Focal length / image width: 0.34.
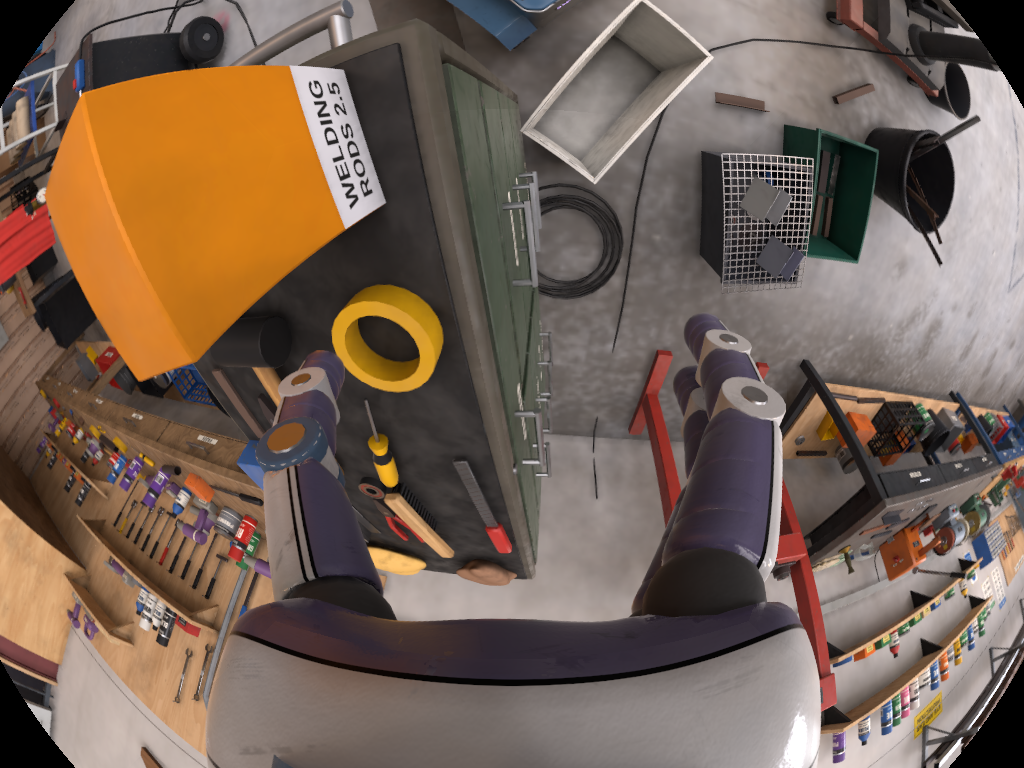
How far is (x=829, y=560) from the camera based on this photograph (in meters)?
1.02

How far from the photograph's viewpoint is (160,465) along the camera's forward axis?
1001 mm

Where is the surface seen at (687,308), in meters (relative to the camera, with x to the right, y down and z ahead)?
(0.726, -0.312, 1.303)

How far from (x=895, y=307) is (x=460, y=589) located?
8.633 feet

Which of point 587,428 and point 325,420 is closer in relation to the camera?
point 325,420

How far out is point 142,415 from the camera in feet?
3.37

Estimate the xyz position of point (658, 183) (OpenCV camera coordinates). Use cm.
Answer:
(50.0, -68.4, 98.9)

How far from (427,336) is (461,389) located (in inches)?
3.73

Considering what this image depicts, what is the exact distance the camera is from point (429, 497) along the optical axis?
21.50 inches

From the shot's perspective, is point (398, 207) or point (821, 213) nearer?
point (398, 207)

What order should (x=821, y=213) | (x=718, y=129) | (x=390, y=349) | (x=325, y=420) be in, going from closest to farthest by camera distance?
(x=325, y=420) < (x=390, y=349) < (x=718, y=129) < (x=821, y=213)

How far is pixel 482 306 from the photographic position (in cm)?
32.8

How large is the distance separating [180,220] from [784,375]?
2.08m

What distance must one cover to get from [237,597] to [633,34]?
256.5 centimetres

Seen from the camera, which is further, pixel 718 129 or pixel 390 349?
pixel 718 129

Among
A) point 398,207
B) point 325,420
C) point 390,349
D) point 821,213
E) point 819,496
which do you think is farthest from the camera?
point 819,496

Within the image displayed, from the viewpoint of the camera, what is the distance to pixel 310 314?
0.32m

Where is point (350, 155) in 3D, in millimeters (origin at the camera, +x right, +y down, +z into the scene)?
(-110, -156, 186)

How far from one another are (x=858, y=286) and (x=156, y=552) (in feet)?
12.94

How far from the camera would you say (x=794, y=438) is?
5.030 ft

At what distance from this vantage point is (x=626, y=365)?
1538 mm

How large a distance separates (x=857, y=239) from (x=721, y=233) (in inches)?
25.03

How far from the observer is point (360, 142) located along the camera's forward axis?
0.20 metres
